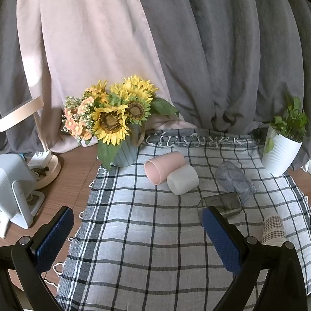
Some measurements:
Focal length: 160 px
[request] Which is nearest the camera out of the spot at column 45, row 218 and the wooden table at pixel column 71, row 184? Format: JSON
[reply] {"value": "spot at column 45, row 218"}
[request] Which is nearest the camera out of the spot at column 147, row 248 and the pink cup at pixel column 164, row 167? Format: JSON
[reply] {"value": "spot at column 147, row 248"}
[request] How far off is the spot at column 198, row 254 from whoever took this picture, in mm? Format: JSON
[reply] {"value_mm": 276}
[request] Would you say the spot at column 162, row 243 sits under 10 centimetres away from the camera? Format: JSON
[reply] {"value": false}
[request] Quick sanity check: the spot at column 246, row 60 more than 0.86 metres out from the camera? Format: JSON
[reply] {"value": false}
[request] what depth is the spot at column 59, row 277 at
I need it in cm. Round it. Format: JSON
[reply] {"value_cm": 22}
